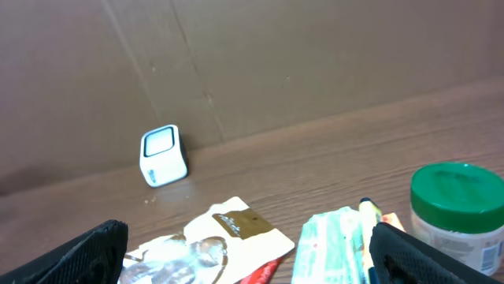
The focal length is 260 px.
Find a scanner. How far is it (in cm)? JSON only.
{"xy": [164, 155], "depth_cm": 54.2}
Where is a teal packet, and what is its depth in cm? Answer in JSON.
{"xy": [331, 244], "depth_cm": 26.0}
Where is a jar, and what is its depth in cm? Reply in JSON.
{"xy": [456, 206], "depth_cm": 19.8}
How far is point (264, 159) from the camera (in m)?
0.522
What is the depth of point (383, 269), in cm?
8.6
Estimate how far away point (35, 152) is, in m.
0.753
